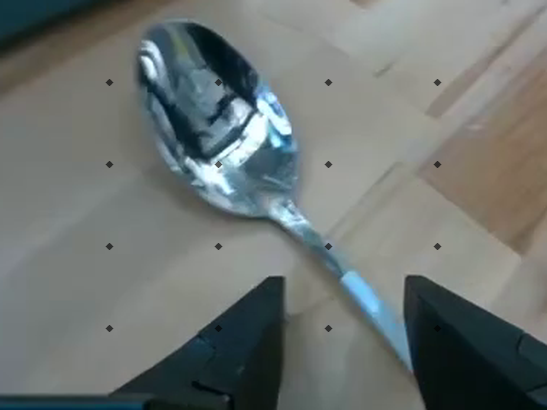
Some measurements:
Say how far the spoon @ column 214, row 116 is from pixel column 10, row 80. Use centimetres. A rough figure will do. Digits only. 6
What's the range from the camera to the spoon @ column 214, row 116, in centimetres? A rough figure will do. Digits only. 11
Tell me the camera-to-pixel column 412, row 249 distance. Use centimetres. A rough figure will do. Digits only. 12
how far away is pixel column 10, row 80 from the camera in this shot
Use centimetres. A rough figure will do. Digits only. 13
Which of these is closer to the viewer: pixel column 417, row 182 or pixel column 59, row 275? pixel column 59, row 275
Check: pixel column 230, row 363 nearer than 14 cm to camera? yes
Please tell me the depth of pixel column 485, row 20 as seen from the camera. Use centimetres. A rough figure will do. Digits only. 17
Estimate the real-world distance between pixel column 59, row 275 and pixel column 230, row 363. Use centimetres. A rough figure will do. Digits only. 6
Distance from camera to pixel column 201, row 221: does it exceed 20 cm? no
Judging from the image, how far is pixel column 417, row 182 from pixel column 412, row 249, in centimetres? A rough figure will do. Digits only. 2
